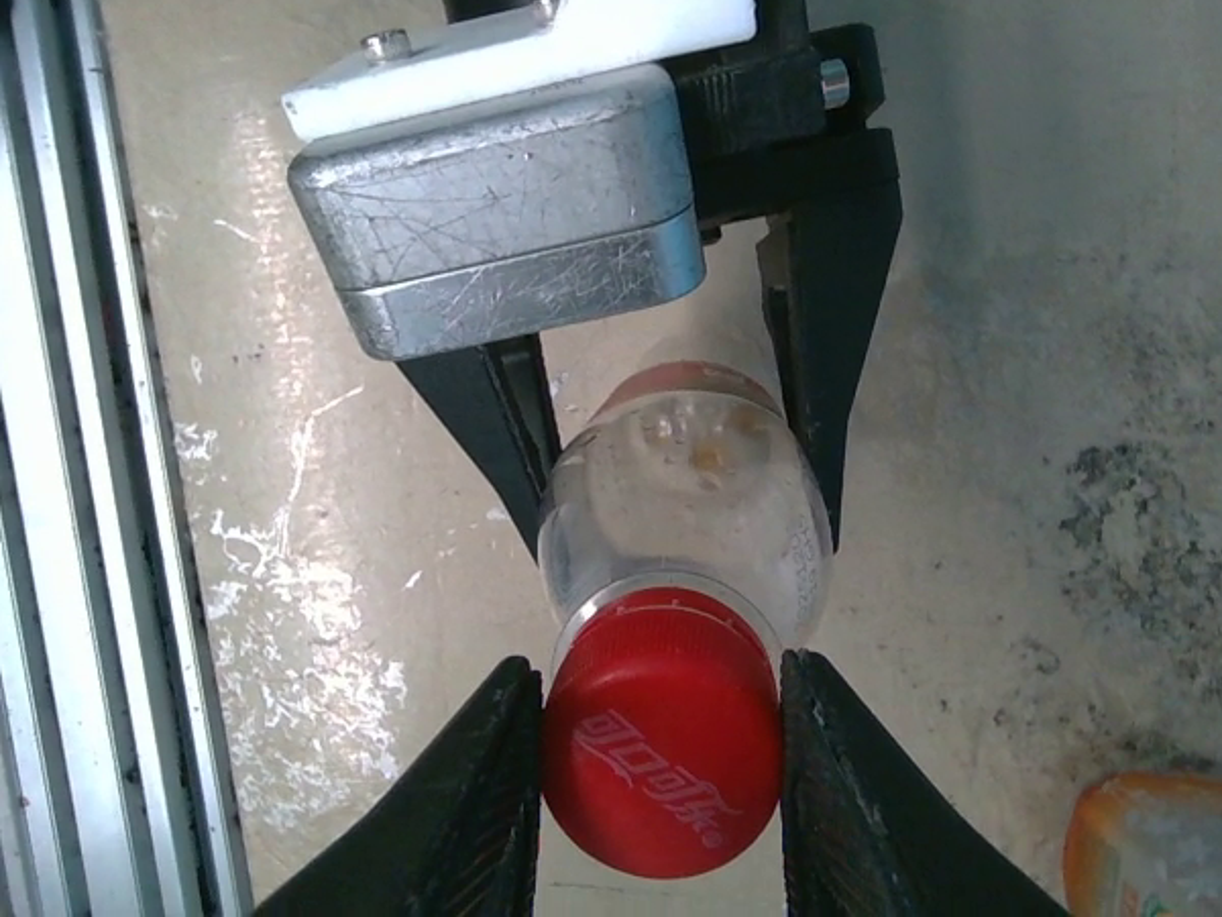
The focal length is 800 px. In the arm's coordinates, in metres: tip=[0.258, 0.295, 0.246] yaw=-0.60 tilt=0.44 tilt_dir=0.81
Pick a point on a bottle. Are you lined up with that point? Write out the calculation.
Bottle: pixel (685, 549)
Spot straight below the gripper: (664, 695)
Offset right in the picture: about 0.004 m
Offset up in the picture: about 0.011 m
Picture right, in the arm's axes = (cos(yaw), sin(yaw)) = (cos(-0.60), sin(-0.60)) = (0.825, -0.565)
Picture up, in the arm's axes = (-sin(yaw), cos(yaw)) = (0.565, 0.825)
Move = offset right * picture right + offset up * picture up = 0.004 * (0.825, -0.565) + 0.011 * (0.565, 0.825) = (0.010, 0.007) m
Goal = tip + move = (0.258, 0.295) + (0.010, 0.007) = (0.268, 0.302) m
Distance to move = sqrt(0.010^2 + 0.007^2) = 0.012 m
Lined up (within 0.02 m)? 0.012 < 0.02, so yes
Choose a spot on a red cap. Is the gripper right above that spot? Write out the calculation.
Red cap: pixel (662, 728)
Spot straight below the gripper: (664, 695)
Offset right in the picture: about -0.001 m
Offset up in the picture: about -0.002 m
Picture right, in the arm's axes = (cos(yaw), sin(yaw)) = (cos(-0.60), sin(-0.60)) = (0.825, -0.565)
Picture up, in the arm's axes = (-sin(yaw), cos(yaw)) = (0.565, 0.825)
Move = offset right * picture right + offset up * picture up = -0.001 * (0.825, -0.565) + (-0.002) * (0.565, 0.825) = (-0.002, -0.001) m
Goal = tip + move = (0.258, 0.295) + (-0.002, -0.001) = (0.256, 0.294) m
Distance to move = sqrt((-0.002)^2 + (-0.001)^2) = 0.002 m
Lined up (within 0.02 m)? 0.002 < 0.02, so yes
